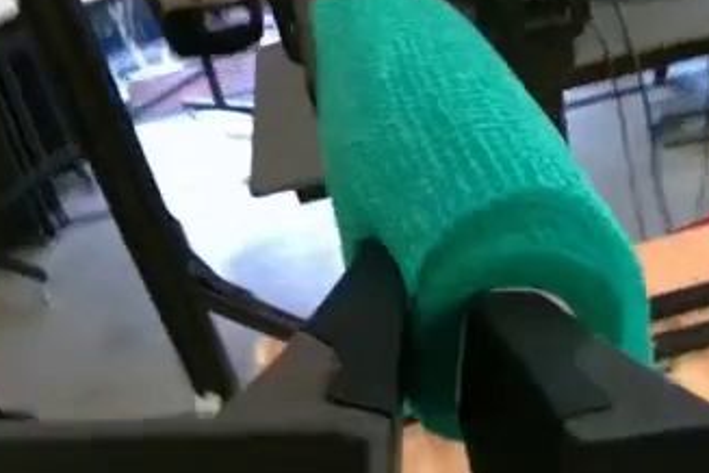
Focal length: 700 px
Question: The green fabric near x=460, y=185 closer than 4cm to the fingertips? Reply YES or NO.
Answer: YES.

